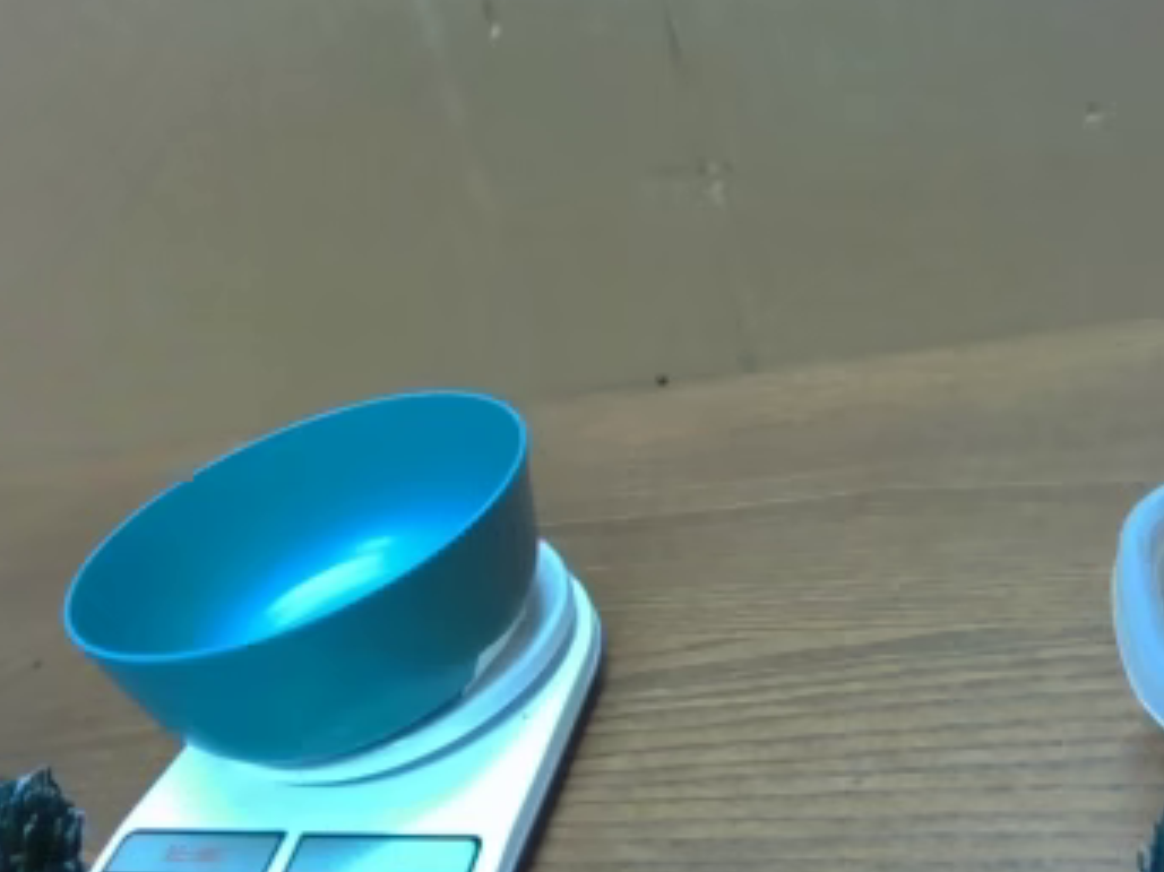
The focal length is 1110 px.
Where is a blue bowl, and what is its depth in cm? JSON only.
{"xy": [276, 575], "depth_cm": 45.7}
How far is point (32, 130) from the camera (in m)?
0.708
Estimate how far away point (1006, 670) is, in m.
0.369
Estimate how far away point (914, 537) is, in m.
0.453
